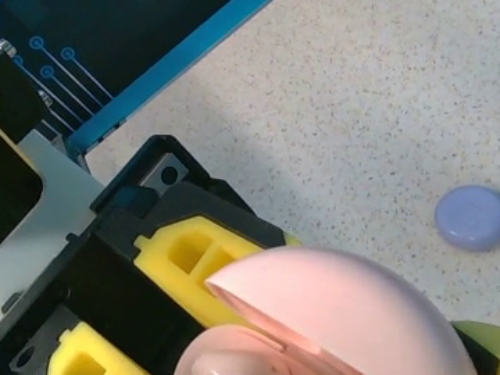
Operator: How far apart sideways are the gripper tips and the lilac round case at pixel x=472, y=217, and in what direction (meters)? Round it. Answer in JSON. Positive means right.
Robot: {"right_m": 0.21}
Operator: Estimate how much forward motion is left before the fingertips come level with the lilac round case. Use meters. Round it. Answer in JSON.
Robot: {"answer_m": 0.26}
